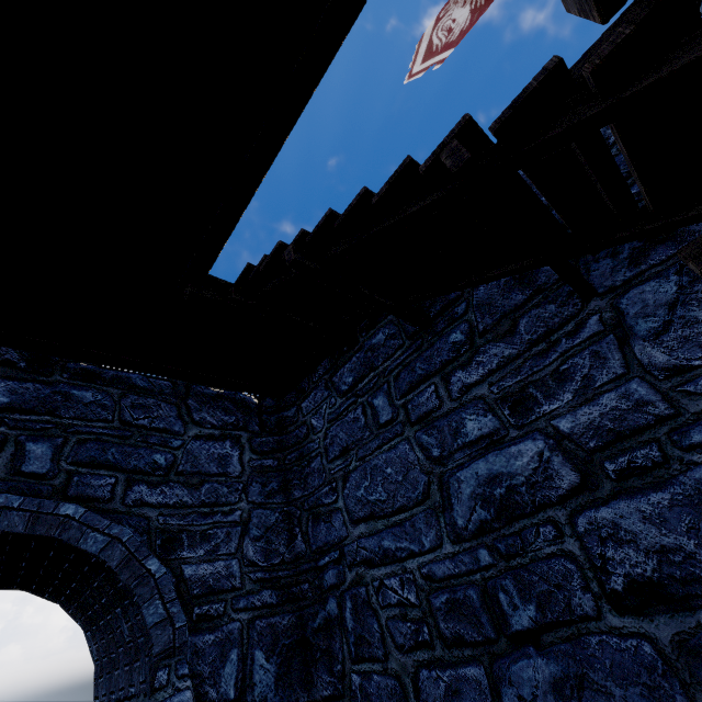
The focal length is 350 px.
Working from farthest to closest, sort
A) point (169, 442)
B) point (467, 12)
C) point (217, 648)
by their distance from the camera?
point (467, 12) → point (169, 442) → point (217, 648)

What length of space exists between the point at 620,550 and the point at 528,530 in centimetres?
55

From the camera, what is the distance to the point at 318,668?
12.0 ft

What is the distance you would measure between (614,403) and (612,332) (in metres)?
0.49

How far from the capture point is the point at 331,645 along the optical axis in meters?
3.67

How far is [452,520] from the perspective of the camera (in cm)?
301

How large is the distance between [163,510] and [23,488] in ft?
4.06

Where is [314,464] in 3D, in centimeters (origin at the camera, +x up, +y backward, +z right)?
(-151, -467, -49)

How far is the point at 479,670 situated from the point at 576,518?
135cm

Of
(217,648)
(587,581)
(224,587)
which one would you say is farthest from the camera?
(224,587)

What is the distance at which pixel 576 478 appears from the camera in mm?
2408

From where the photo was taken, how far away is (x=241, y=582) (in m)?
3.89

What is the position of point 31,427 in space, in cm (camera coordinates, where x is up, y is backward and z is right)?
(-77, -352, -321)

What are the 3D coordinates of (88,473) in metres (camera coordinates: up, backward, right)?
(-1.25, -3.60, -2.69)

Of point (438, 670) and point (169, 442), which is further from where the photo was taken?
point (169, 442)

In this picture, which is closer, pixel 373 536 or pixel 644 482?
pixel 644 482

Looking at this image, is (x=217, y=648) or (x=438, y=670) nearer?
(x=438, y=670)

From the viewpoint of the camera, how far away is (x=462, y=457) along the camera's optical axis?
309 centimetres

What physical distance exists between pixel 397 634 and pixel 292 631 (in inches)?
55.1

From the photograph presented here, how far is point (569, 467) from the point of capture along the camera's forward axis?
2.46 m

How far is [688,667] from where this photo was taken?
183cm

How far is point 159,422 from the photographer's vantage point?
14.3 ft

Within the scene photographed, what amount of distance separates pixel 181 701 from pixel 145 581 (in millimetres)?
986
